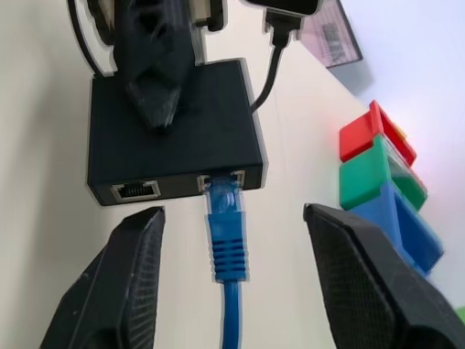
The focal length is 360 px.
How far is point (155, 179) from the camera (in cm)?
12.1
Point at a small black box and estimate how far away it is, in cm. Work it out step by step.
Pixel: (137, 163)
Edge pixels: (89, 142), (255, 122)
Size in pixels = sqrt((255 - 89)^2 + (142 - 122)^2) = 167 px
Actual size ≈ 5.8 cm
Distance = focal length * actual size / size in pixels = 360 * 5.8 / 167 = 12.5 cm
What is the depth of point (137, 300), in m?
0.066
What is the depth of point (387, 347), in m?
0.061
